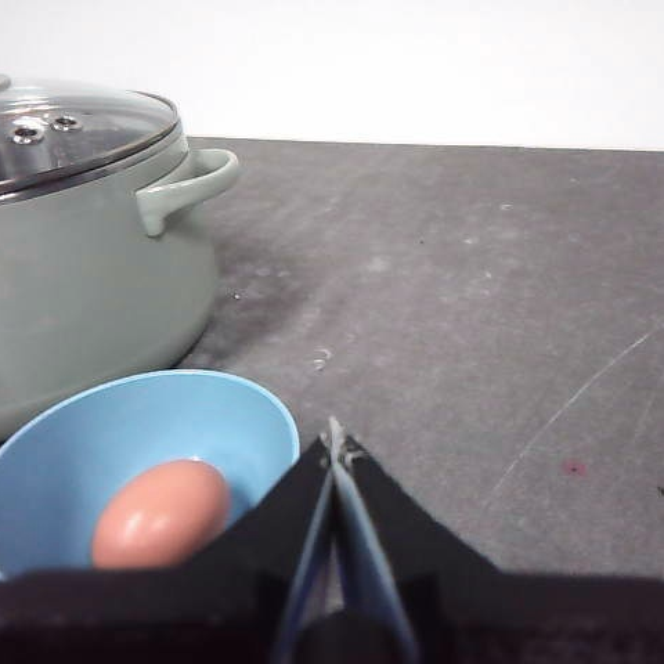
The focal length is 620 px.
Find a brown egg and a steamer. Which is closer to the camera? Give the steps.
Brown egg: at (161, 513), depth ≈ 23.9 cm
Steamer: at (35, 305), depth ≈ 28.7 cm
Comparison: 23.9 < 28.7
Closer: brown egg
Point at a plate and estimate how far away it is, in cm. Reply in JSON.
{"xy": [50, 477], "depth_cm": 26.0}
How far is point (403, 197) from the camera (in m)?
0.62
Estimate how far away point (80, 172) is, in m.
0.29
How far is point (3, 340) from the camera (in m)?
0.29
